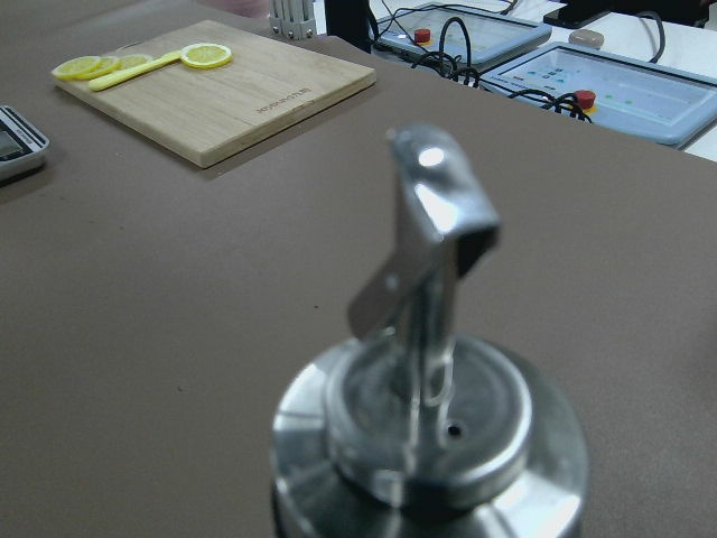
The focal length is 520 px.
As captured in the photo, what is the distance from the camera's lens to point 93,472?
0.844 feet

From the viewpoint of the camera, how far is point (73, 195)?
450mm

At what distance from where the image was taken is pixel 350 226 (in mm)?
398

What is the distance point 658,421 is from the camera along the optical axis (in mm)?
263

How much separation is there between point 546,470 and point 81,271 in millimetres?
348

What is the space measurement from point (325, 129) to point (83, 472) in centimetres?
37.1

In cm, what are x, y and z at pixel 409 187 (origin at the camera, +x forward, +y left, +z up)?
(11.2, -1.1, 1.7)

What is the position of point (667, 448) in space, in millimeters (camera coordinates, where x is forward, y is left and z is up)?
(252, -150, -88)

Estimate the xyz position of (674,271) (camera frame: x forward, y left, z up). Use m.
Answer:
(0.343, -0.209, -0.003)

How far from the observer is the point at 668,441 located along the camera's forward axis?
25.5cm

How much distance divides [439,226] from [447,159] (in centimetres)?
2.0

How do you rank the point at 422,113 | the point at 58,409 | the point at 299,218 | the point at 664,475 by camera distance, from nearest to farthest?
1. the point at 664,475
2. the point at 58,409
3. the point at 299,218
4. the point at 422,113

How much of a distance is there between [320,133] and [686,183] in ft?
1.061

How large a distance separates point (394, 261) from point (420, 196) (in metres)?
0.018

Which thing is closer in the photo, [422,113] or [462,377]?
[462,377]

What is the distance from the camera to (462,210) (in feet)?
0.354

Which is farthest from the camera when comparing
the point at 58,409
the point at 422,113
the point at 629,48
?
the point at 629,48

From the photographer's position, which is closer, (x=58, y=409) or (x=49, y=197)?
(x=58, y=409)

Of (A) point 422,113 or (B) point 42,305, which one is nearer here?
(B) point 42,305

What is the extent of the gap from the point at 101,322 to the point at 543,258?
0.299 metres

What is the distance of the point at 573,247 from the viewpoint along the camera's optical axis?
36.7cm

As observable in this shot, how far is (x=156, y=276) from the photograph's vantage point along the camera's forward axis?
0.366 meters

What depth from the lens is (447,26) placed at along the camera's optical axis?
0.935m
